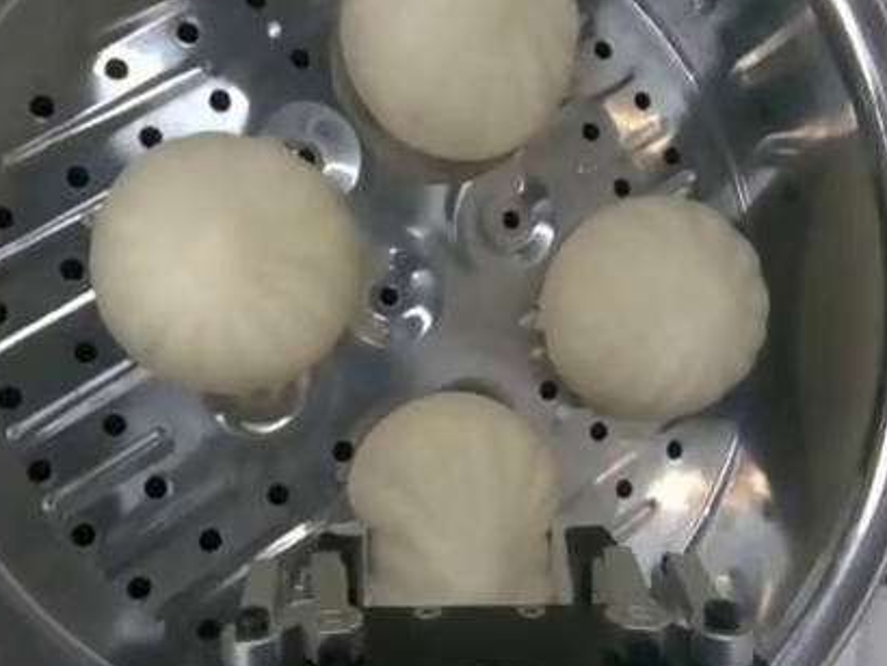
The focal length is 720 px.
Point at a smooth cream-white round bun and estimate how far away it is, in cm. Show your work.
Position in the image: (223, 262)
Opposite edges: (92, 249), (357, 279)
Apparent span = √((357 − 92)² + (279 − 249)²) = 267 px
Real span ≈ 7.0 cm
Depth = focal length × real span / apparent span = 720 × 7.0 / 267 = 18.9 cm
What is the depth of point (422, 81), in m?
0.201
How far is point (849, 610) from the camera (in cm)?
21.0
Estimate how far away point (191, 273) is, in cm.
18.2
